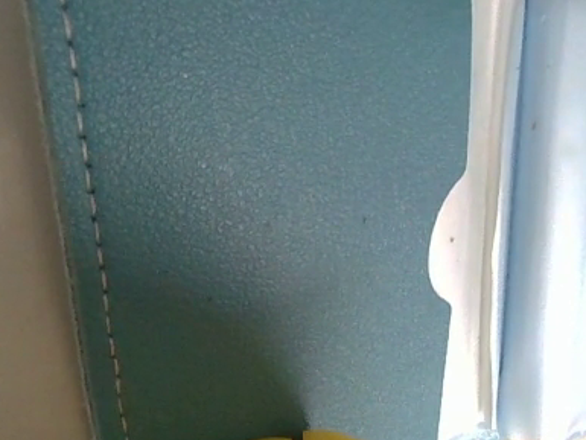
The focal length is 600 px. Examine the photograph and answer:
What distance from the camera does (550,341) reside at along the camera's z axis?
0.109 m

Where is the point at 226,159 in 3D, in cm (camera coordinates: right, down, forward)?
(-0.8, -0.7, 7.1)

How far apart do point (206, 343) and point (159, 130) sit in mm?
28

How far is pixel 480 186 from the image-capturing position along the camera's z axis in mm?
98

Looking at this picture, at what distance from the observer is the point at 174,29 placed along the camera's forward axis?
0.064 meters

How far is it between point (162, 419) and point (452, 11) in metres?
0.068

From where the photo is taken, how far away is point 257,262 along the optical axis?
7.7 cm

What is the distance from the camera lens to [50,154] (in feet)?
0.201

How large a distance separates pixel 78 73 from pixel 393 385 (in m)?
0.068

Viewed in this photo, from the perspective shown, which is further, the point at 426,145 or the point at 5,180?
the point at 426,145

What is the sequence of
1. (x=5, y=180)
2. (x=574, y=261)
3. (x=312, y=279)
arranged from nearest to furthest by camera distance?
(x=5, y=180)
(x=312, y=279)
(x=574, y=261)

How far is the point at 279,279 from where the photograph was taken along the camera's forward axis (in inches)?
3.14

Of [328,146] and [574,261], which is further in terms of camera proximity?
[574,261]

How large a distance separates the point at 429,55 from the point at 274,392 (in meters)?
0.052

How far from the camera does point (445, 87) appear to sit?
0.088m

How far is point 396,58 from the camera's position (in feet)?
0.266

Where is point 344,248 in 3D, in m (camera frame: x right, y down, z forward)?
(0.007, 0.004, 0.085)

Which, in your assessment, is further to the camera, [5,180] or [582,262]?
[582,262]

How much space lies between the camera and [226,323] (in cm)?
7.7

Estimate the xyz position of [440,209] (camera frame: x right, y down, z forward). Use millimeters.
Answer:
(23, -2, 94)

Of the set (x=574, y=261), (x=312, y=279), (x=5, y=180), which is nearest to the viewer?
(x=5, y=180)
